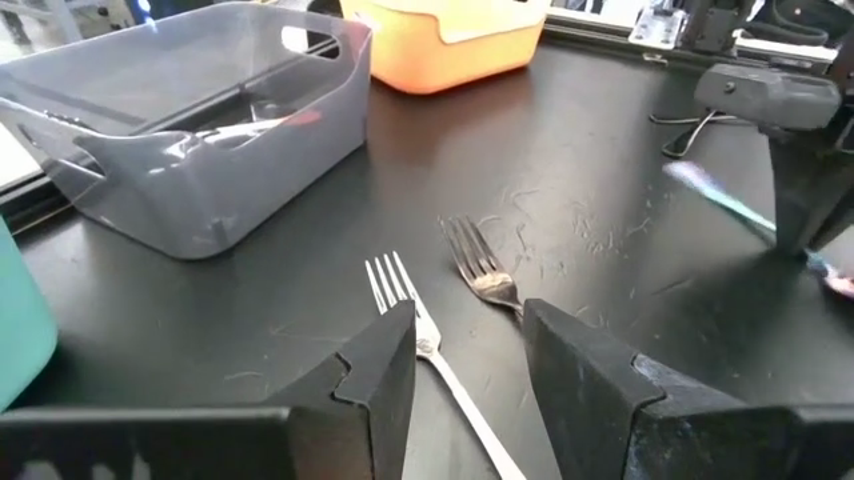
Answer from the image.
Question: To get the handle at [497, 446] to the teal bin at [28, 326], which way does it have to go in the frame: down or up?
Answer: up

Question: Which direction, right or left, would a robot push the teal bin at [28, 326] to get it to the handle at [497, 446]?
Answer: right

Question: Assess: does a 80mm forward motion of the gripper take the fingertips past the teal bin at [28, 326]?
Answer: yes

